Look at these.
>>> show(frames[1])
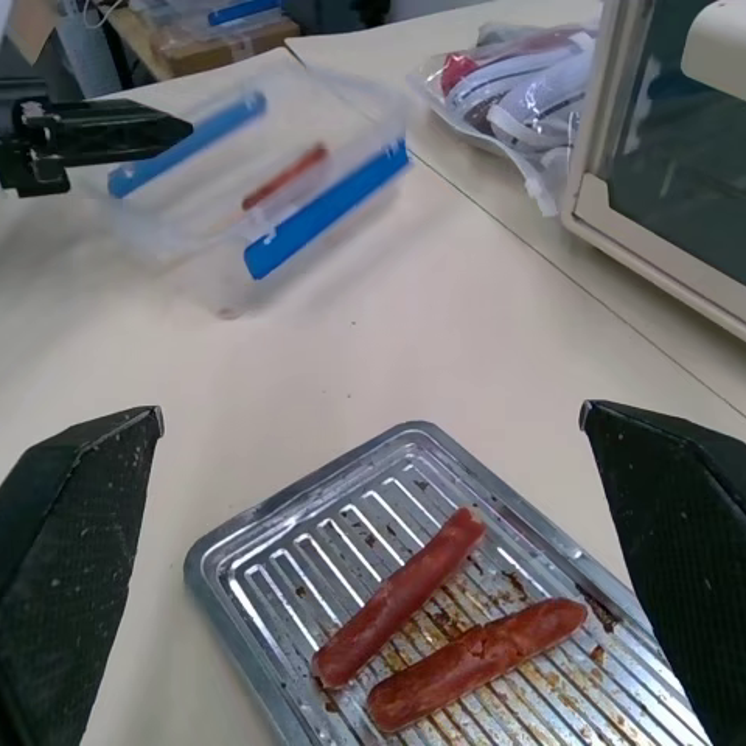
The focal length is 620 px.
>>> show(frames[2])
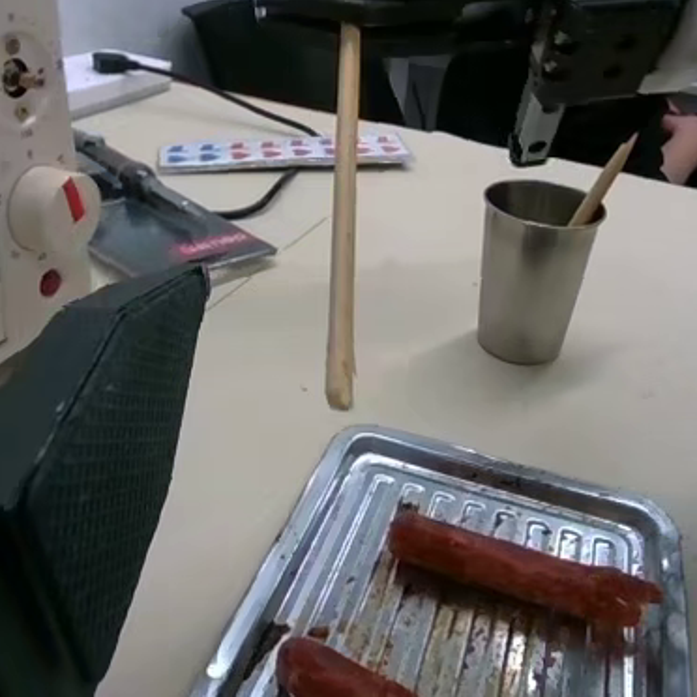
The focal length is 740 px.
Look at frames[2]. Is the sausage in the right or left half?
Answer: Right
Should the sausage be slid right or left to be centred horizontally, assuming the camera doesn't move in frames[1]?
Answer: Left
